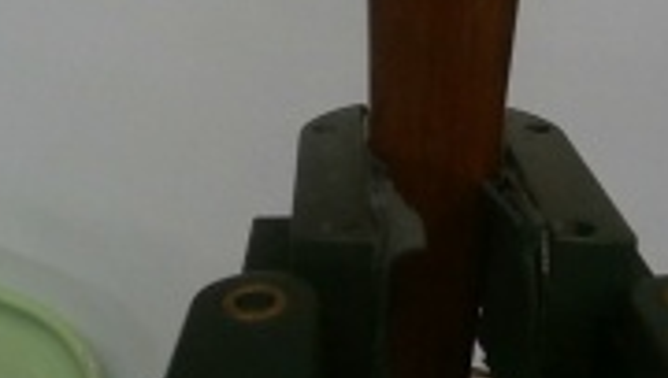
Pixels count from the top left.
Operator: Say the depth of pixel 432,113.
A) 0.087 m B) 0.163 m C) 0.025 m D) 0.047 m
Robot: A
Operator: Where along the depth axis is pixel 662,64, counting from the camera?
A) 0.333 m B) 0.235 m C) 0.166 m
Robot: B
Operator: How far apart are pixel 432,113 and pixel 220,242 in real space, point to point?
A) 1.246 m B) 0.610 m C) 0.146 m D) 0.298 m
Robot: C
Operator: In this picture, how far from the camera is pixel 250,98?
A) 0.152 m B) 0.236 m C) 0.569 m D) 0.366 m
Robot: B
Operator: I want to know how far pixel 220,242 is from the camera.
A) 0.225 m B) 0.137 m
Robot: A
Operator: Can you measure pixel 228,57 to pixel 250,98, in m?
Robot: 0.015 m
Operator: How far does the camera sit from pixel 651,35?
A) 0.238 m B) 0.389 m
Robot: A
